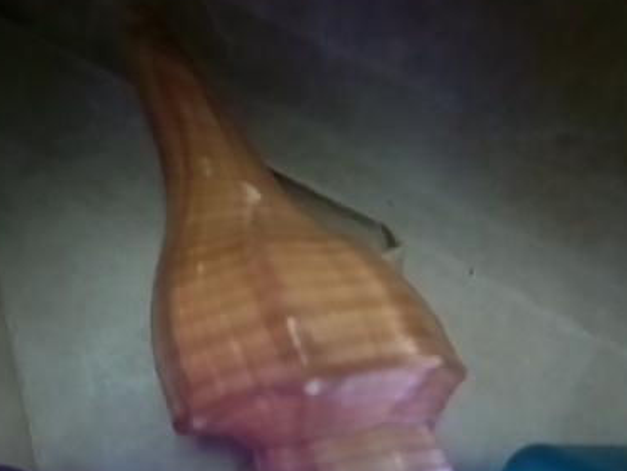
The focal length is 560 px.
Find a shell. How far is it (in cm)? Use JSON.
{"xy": [298, 350], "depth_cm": 5.4}
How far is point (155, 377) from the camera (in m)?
0.082
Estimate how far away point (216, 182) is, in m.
0.069
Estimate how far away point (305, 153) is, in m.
0.088
